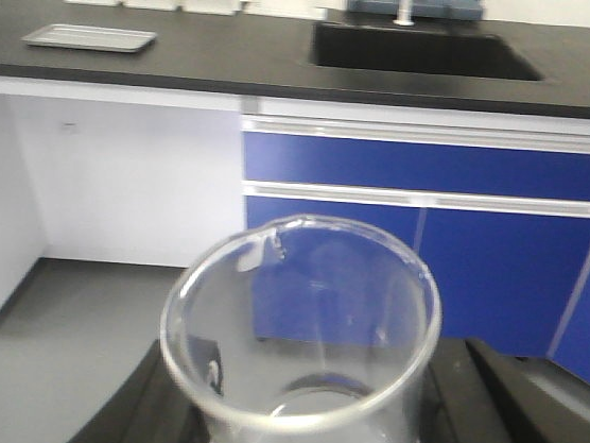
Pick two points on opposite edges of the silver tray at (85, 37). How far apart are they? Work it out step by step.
Actual span: about 25.2 cm
Opposite edges: (31, 33), (149, 42)
Apparent span = sqrt((149 - 31)^2 + (42 - 33)^2) = 118 px
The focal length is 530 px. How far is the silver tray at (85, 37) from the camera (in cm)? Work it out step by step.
Depth = focal length * actual span / apparent span = 530 * 25.2 / 118 = 113.2 cm
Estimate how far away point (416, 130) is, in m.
1.051
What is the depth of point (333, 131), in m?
1.056
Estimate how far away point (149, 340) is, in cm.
144.3
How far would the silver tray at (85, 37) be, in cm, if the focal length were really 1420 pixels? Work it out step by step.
Depth = focal length * actual span / apparent span = 1420 * 25.2 / 118 = 303.3 cm
